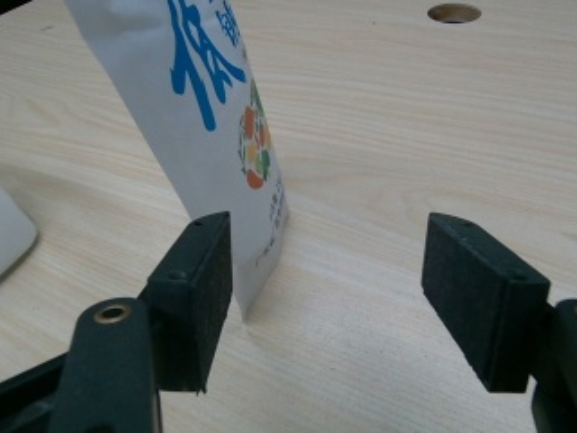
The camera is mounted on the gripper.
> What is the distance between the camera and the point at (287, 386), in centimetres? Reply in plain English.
The estimated depth of the point at (287, 386) from the camera is 15.9 centimetres.
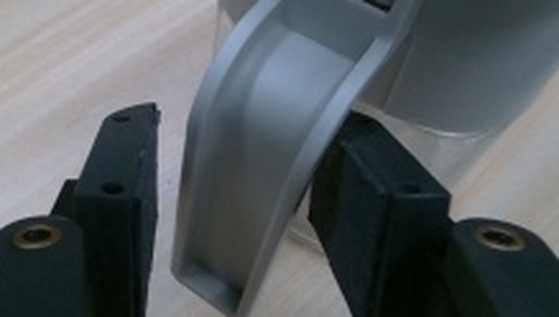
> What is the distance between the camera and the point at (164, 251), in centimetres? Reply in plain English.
The estimated depth of the point at (164, 251) from the camera is 16.2 centimetres.
